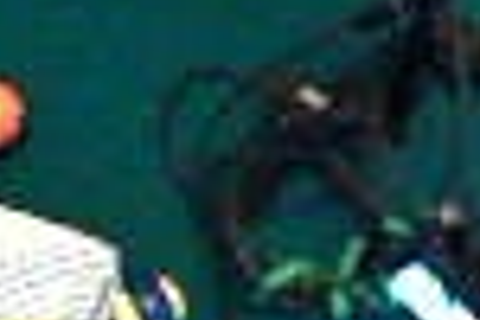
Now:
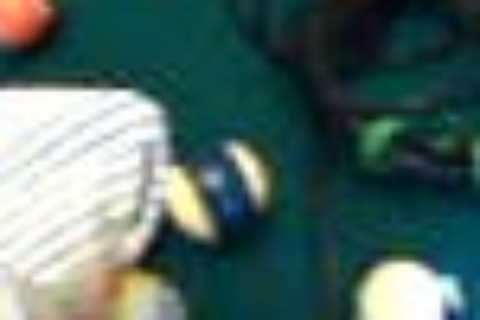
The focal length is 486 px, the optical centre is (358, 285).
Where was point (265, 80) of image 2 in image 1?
[185, 212]
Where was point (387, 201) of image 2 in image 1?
[265, 319]
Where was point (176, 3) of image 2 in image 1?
[120, 134]
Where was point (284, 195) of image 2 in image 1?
[193, 309]
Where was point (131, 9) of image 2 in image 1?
[83, 132]
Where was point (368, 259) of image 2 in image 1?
out of view
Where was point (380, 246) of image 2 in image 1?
out of view
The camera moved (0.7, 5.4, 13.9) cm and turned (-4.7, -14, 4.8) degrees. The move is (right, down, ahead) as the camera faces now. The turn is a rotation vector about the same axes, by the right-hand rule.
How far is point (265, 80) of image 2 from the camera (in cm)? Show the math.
In image 1: (185, 212)
Lens distortion: too large to triangulate
Depth: about 33.2 cm
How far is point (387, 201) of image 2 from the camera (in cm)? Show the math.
In image 1: (265, 319)
Lens distortion: small
Corrected for the turn = (265, 319) rotated by (4.7, 14, -4.8) degrees = (386, 281)
Shift in y = 281 - 201 = 80 px
Pixels from centre = 281 - 285 = -4 px
Depth = (focal length * move down - pixels from centre * move ahead) / shift = (486 * 5.4 - (-4) * 13.9) / 80 = (2624.4 - (-55.6)) / 80 = 2680 / 80 = 33.5 cm
